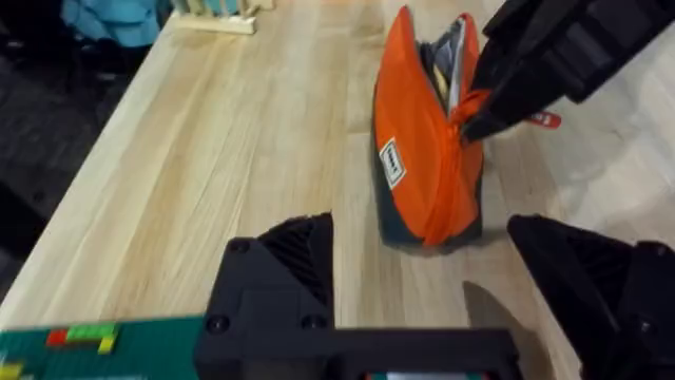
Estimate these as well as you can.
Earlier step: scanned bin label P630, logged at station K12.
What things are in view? An orange and dark pouch, black gripper parts, a green board with colored bricks, a wooden rack-like item and some blue fabric are on or around a wooden table.
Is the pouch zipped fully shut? No, it's open.
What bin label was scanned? P630
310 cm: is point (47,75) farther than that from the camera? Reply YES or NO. NO.
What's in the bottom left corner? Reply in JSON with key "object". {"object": "green board with colored bricks"}
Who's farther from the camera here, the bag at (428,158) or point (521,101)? The bag at (428,158).
